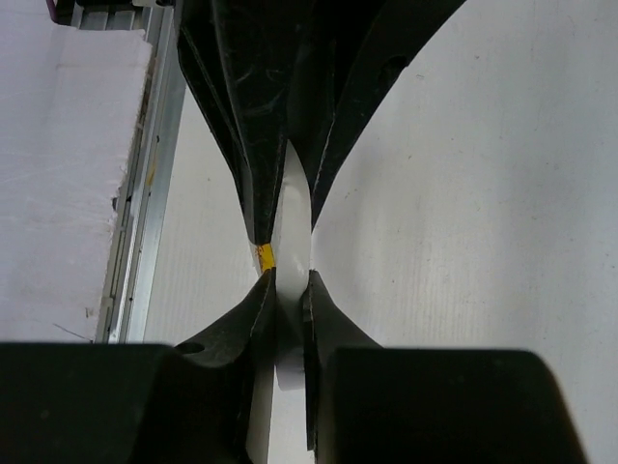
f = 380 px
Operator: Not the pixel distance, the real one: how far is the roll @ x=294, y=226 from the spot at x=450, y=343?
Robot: The distance is about 0.195 meters.
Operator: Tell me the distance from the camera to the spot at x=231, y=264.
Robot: 0.308 meters.
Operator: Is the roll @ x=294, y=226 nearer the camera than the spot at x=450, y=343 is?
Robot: yes
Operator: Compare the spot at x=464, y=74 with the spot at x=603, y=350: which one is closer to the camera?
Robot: The spot at x=603, y=350 sits closer.
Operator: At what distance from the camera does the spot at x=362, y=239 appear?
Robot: The depth is 0.291 meters.
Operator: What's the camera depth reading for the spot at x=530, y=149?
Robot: 0.276 meters, roughly.
